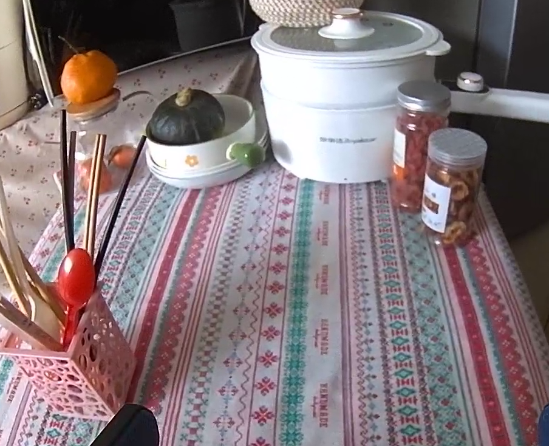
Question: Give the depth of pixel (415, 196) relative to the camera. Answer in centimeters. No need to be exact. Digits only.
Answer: 50

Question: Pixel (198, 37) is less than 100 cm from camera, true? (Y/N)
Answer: Y.

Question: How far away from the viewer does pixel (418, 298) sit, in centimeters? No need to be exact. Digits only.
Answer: 42

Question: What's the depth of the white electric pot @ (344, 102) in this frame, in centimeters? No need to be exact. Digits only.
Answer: 49

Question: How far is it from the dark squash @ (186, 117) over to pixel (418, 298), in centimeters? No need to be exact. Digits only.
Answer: 37

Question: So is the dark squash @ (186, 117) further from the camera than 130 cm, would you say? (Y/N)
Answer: N.

